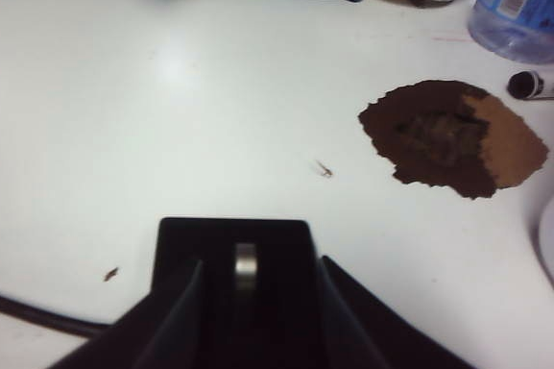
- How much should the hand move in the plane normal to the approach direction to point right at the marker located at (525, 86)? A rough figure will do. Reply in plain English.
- The move is 0.14 metres right and 0.00 metres up.
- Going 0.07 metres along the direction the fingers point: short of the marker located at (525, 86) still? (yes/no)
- yes
